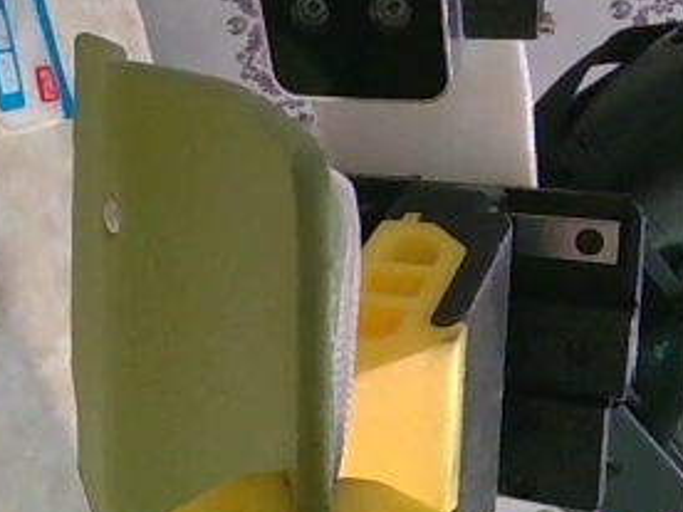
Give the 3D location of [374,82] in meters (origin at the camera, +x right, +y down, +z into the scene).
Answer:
(0.007, -0.038, 0.214)

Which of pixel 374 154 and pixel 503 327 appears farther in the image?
pixel 374 154

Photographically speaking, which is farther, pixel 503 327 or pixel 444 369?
pixel 503 327

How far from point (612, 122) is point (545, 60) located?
1.403 feet

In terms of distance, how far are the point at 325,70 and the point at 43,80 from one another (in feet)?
0.97

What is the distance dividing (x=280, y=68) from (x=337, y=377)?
0.14 meters

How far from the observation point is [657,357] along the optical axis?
0.962 ft

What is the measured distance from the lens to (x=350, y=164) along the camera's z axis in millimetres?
234

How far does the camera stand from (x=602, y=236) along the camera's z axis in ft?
0.69

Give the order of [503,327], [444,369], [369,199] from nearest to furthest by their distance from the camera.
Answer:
1. [444,369]
2. [503,327]
3. [369,199]

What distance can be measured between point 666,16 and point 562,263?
508mm

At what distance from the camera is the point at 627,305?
21.3 cm

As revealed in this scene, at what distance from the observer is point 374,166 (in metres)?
0.23

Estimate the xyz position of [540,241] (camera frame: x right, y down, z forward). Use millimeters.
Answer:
(43, -3, 215)

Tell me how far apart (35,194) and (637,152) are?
287mm

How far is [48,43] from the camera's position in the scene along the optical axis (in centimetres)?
48.2

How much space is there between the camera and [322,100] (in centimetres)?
22.7

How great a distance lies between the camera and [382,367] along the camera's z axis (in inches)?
6.10

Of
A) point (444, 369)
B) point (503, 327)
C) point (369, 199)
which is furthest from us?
point (369, 199)

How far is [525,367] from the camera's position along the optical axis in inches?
8.51

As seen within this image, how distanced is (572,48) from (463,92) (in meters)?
0.49

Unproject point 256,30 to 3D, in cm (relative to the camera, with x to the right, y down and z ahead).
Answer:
(-6.3, -16.6, 70.6)
